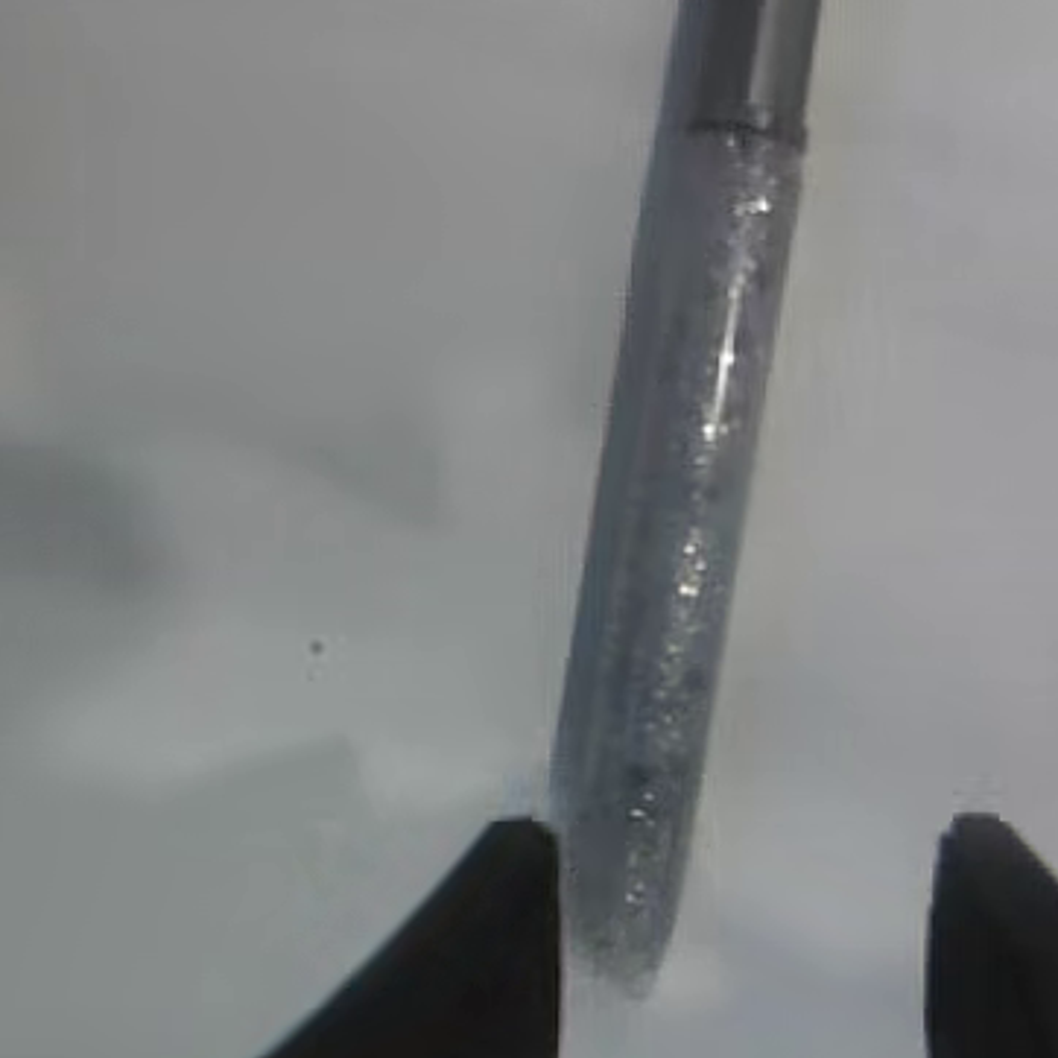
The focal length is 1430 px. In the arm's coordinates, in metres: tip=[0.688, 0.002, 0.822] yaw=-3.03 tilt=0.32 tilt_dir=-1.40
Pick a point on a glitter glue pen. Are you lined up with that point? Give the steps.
Glitter glue pen: pixel (676, 588)
Spot straight below the gripper: (749, 775)
Error right in the image ≈ -0.009 m
Error up in the image ≈ 0.023 m
Image right, in the arm's axes = (cos(yaw), sin(yaw)) = (cos(-3.03), sin(-3.03)) = (-0.994, -0.111)
Image up, in the arm's axes = (-sin(yaw), cos(yaw)) = (0.111, -0.994)
Move = error right × image right + error up × image up = -0.009 × (-0.994, -0.111) + 0.023 × (0.111, -0.994) = (0.011, -0.022) m
Goal = tip + move = (0.688, 0.002) + (0.011, -0.022) = (0.699, -0.020) m
Distance to move = √(0.011² + (-0.022)²) = 0.025 m
Lined up (within 0.02 m)? 0.025 ≥ 0.02, so no
